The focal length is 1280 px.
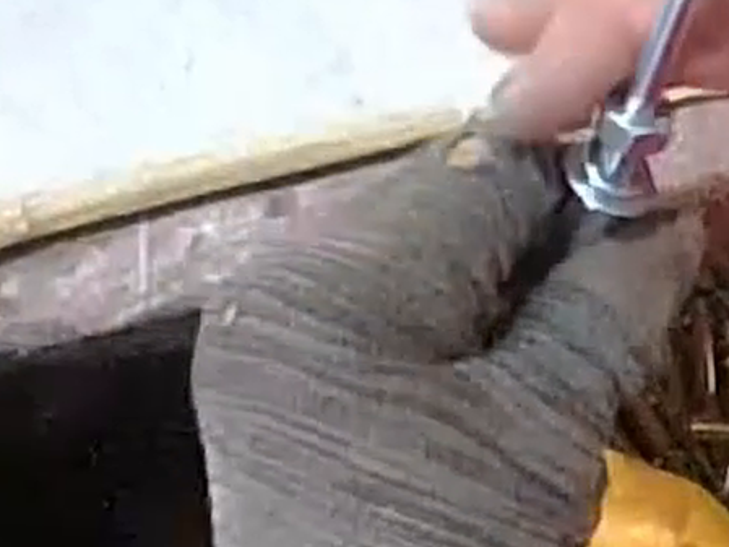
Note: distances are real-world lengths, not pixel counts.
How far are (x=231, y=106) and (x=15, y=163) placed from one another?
0.055 meters

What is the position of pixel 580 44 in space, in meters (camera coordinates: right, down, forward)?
(0.037, -0.040, 0.217)

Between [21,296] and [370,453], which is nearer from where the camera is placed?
[370,453]

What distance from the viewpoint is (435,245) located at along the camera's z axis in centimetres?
22.0

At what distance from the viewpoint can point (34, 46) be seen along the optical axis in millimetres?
344

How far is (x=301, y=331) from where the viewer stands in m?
0.215

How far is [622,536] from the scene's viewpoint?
361 millimetres

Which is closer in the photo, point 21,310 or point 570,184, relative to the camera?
point 570,184

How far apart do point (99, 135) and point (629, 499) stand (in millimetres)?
176

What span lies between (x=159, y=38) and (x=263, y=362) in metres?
0.149

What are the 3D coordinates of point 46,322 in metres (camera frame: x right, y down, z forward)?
(-0.078, 0.012, 0.326)

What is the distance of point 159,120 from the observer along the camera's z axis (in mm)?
333

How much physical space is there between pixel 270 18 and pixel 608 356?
0.152 metres

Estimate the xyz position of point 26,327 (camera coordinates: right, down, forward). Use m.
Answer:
(-0.083, 0.013, 0.328)

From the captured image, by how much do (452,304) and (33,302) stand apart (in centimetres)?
14.4

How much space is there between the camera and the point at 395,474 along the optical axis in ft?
0.700

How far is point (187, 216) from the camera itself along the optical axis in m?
0.329

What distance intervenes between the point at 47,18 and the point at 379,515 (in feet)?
0.628

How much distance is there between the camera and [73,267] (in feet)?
1.078

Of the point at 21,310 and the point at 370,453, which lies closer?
the point at 370,453

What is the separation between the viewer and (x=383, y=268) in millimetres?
217
